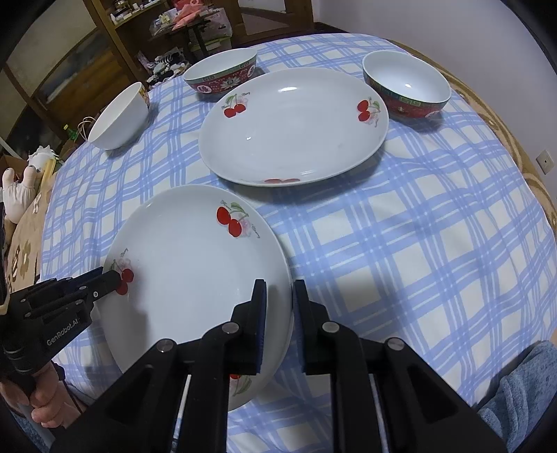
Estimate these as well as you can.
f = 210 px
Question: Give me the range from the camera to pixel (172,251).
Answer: 0.180 meters

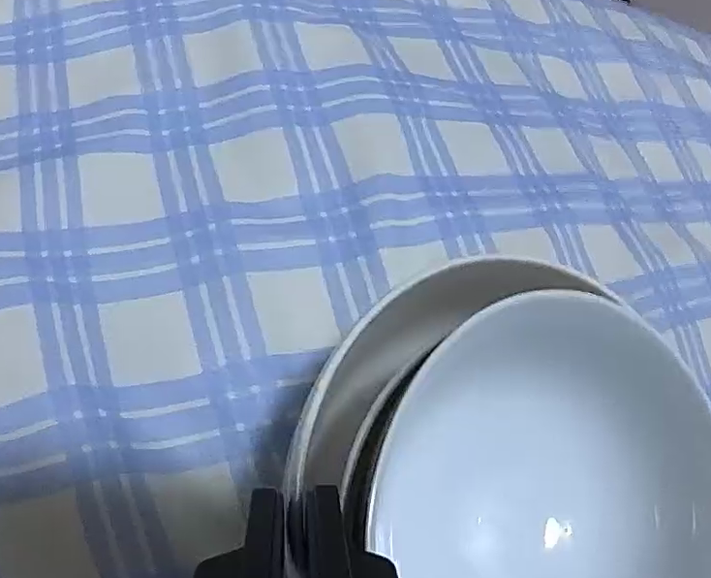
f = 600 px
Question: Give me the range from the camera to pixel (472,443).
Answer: 0.153 meters

